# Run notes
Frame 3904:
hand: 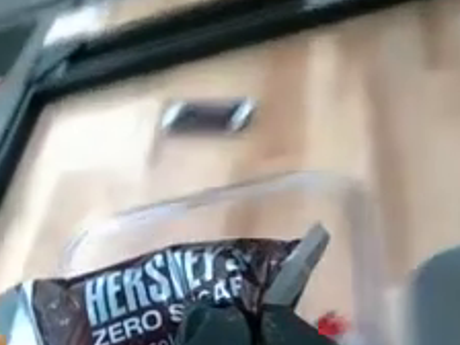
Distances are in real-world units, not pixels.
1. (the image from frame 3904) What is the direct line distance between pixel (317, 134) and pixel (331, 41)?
About 4.4in
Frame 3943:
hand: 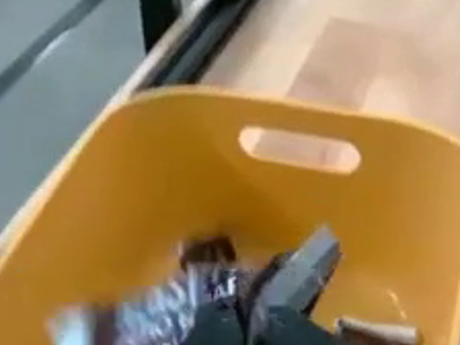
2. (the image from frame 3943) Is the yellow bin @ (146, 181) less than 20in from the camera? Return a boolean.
True
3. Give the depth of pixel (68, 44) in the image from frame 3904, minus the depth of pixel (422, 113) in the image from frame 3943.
13.0in
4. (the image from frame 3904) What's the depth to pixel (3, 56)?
About 120.2in
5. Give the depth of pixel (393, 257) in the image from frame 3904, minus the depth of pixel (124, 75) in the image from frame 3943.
-62.4in
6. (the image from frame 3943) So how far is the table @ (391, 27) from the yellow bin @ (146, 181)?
About 9.3in
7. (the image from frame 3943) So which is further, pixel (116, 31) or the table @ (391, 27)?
Pixel (116, 31)
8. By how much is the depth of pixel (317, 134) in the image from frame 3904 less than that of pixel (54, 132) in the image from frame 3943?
51.3in
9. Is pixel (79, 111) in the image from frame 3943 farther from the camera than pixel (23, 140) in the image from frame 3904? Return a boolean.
True
